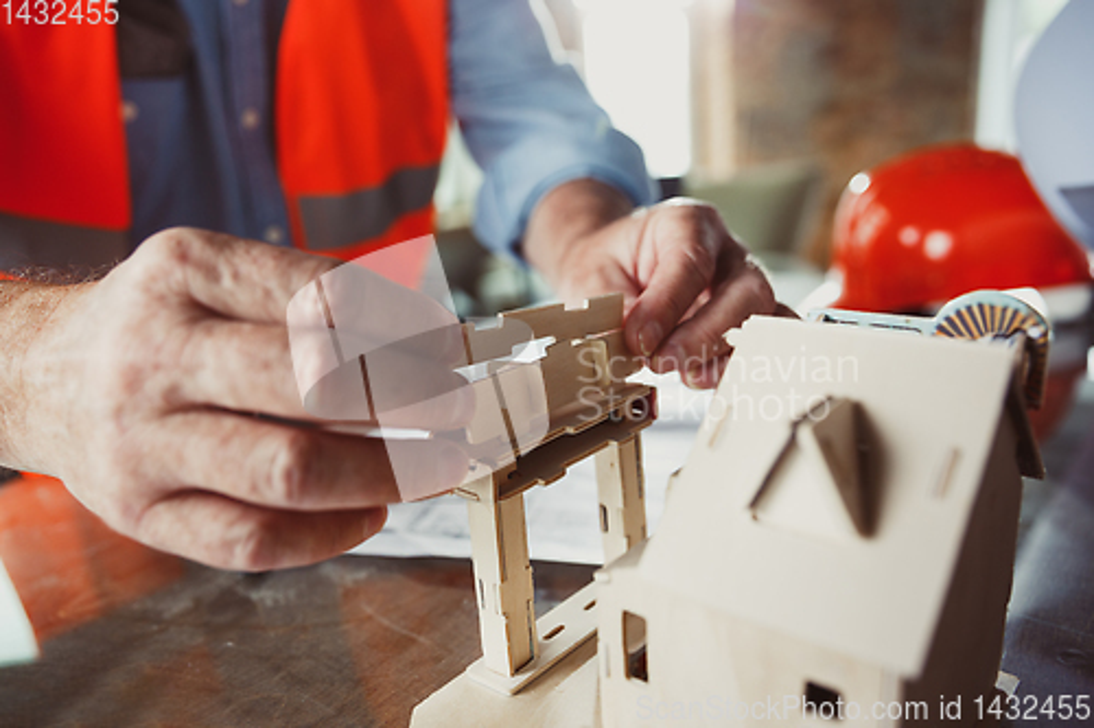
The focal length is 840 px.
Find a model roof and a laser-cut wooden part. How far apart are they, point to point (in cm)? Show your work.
Model roof: pixel (806, 497), depth ≈ 23.4 cm
Laser-cut wooden part: pixel (543, 326), depth ≈ 30.9 cm
Offset in the image plane ≈ 8.9 cm
Depth offset = 30.9 − 23.4 = 7.5 cm
Distance = √(offset in the image plane² + depth offset²) = √(8.9² + 7.5²) = 11.6 cm
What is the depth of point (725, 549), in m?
0.238
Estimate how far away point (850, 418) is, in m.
0.240
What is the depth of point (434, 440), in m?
0.263
